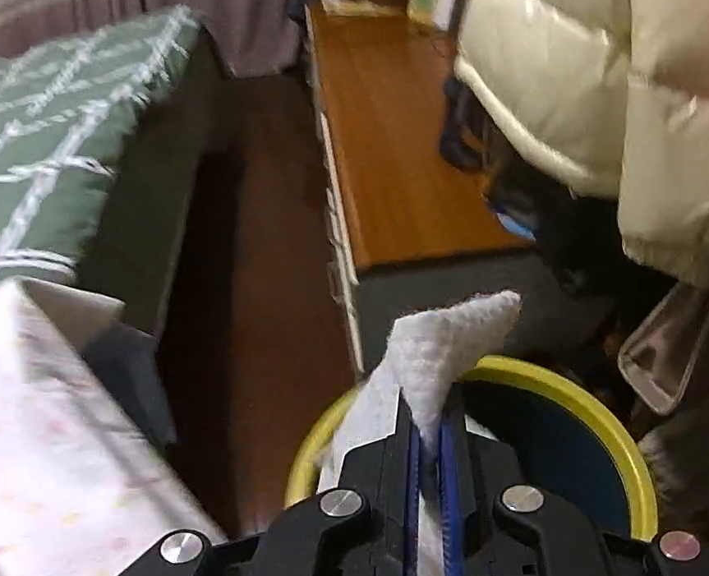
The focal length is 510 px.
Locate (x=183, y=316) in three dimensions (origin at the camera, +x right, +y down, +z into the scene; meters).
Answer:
(-0.501, 0.083, 1.419)

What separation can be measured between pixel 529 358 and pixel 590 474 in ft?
1.536

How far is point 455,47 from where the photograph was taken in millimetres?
1248

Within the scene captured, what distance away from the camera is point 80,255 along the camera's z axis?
0.728m

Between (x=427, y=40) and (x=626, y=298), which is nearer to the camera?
(x=626, y=298)

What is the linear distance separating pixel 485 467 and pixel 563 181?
0.332 m

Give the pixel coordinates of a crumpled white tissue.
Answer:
(450,348)

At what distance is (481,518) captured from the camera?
7.5 cm

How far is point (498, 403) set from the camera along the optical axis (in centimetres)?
37.4

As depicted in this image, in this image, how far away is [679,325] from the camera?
340 millimetres

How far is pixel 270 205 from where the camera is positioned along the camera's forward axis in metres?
1.797

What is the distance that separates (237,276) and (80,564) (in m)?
1.346

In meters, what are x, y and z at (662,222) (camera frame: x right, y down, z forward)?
(0.191, -0.041, 0.272)

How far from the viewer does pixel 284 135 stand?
2.154 meters

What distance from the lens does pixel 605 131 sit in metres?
0.306

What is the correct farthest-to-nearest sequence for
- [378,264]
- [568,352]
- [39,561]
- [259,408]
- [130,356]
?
[259,408] → [568,352] → [378,264] → [130,356] → [39,561]

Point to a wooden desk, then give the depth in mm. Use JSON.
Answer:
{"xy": [384, 151], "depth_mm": 841}

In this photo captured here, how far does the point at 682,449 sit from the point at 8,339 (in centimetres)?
59.3

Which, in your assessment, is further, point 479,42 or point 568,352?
point 568,352
